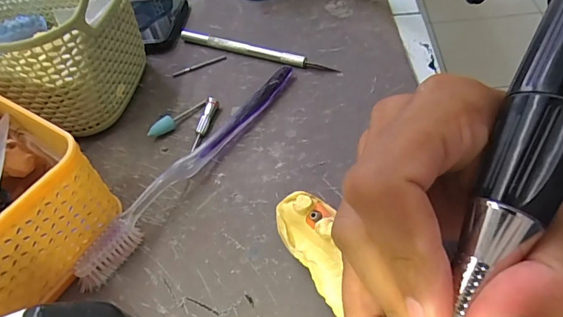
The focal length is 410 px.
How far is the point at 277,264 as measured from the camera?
208 mm

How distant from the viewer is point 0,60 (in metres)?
0.22

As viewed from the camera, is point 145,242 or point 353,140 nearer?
point 145,242

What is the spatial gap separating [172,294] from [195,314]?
0.02m

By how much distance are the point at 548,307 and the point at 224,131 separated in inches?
7.79

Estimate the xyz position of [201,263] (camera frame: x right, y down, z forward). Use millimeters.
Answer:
(-42, 55, 212)

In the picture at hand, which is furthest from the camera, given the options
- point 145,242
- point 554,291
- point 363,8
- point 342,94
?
point 363,8

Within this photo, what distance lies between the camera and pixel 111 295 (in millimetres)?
206

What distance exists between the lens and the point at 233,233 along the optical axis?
0.725 feet

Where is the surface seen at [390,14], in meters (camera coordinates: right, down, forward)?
(0.090, -0.120, 0.341)

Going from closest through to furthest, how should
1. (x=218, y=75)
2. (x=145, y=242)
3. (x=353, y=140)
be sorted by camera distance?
(x=145, y=242) → (x=353, y=140) → (x=218, y=75)

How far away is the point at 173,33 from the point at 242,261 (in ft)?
0.72

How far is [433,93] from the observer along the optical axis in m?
0.13

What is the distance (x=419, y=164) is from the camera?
0.11 m

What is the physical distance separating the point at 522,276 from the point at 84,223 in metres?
0.19

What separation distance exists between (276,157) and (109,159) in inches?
4.43

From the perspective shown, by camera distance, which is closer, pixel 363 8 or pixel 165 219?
pixel 165 219

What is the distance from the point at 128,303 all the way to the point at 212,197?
0.07 metres

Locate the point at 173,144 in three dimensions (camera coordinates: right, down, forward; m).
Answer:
(-0.072, -0.009, 0.268)

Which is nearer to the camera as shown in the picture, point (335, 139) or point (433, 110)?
point (433, 110)

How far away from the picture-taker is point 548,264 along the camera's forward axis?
0.11 metres

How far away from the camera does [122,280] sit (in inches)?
8.29

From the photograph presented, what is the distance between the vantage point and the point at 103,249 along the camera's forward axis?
0.672 ft
